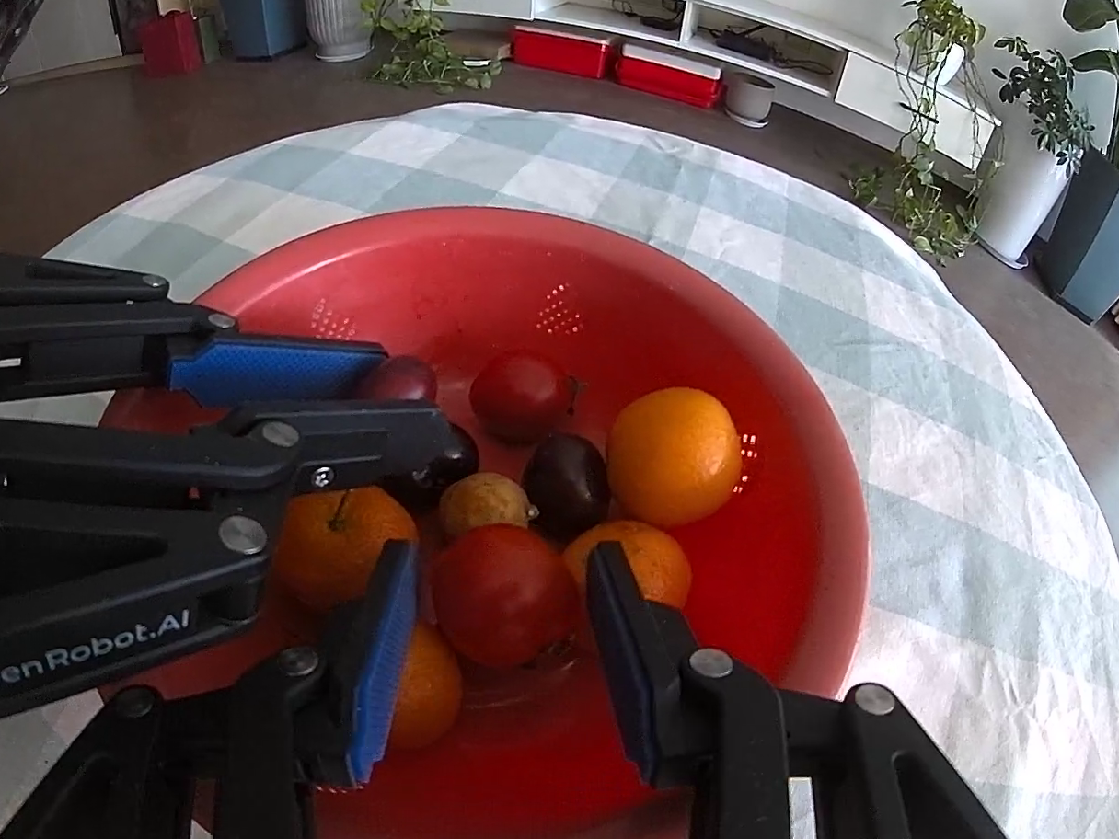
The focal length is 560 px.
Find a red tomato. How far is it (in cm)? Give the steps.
Position in the image: (505, 600)
Endpoints: (465, 532), (536, 655)
Size in pixels = √((536 − 465)² + (655 − 532)²) = 142 px
Physical size ≈ 3.2 cm
Depth = focal length × physical size / size in pixels = 560 × 3.2 / 142 = 12.6 cm
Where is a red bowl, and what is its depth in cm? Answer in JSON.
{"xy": [525, 815], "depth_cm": 9.0}
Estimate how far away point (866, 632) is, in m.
0.150
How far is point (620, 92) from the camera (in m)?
1.645
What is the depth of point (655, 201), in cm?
30.3
